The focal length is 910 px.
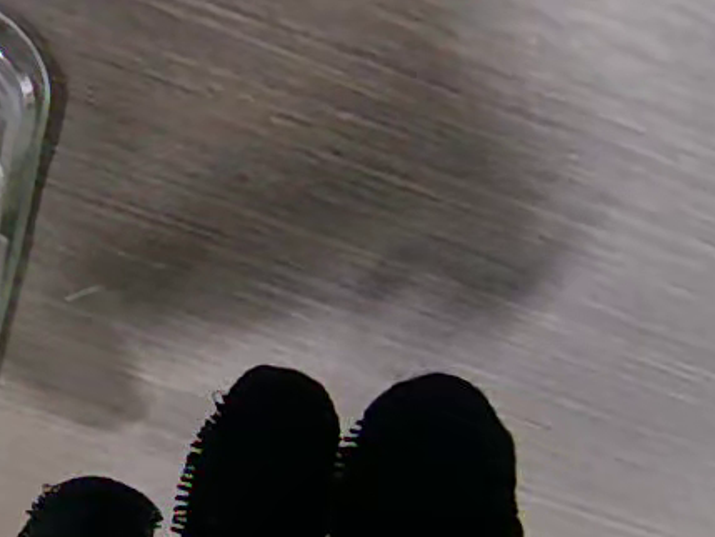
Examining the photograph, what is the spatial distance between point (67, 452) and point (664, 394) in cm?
10.4

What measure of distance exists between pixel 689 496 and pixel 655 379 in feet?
0.113

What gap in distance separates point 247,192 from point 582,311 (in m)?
0.052

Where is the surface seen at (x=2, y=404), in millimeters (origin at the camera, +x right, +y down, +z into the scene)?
(-66, 25, 163)

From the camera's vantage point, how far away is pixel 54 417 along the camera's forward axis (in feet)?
0.541

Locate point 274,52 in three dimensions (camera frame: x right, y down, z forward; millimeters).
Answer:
(-11, -25, 114)

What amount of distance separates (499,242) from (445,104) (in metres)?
0.024

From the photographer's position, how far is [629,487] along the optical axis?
0.583ft

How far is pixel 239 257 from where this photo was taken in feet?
0.449

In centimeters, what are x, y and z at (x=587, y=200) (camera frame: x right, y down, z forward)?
(2.7, -0.8, 13.1)

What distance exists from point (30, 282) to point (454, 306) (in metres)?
0.064

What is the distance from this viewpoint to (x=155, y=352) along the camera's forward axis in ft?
0.497

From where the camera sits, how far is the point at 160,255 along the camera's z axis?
0.136 m

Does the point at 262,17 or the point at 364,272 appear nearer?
the point at 262,17

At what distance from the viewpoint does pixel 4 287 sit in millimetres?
139

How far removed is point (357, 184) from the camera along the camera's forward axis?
12.8 centimetres

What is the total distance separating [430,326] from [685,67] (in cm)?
4.8

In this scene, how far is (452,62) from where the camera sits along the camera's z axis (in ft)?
0.380

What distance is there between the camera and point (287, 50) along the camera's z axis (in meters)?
0.114
